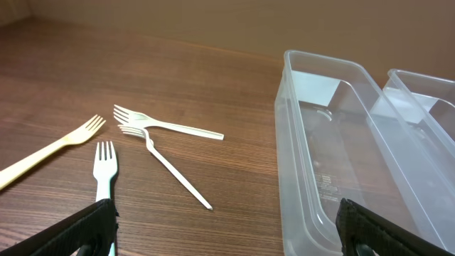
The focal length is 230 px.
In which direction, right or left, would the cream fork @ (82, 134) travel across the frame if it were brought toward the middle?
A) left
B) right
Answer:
B
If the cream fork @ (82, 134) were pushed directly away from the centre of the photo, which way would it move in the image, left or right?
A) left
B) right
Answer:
A
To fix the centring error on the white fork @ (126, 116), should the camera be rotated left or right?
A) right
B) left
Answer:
B
